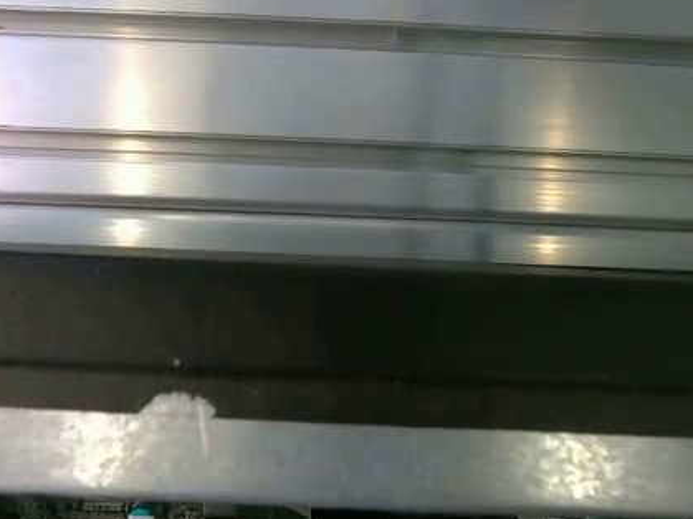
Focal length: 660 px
The point at (492,10): more than 420 millimeters from the lens or not? Write 1 for yes and 0 for no.

0

I want to know how far the point at (133,402) is from the camera. I need it in millimetres. A rough figure will do.

49 millimeters

Find the distance between the point at (589,66) and the point at (472,185). I need it in millimetres. A rough figure will do.

56 millimeters

At what distance from the camera does the point at (472,185) appear in millimetres? A rough figure will do.

224 millimeters

Estimate the real-world distance between the point at (252,187) and the point at (492,10). I need it in millimetres. A rough figure will do.

99 millimeters

What's the distance from my viewpoint to the point at (252,187) in millimetres? A rough figure will do.

217 millimeters

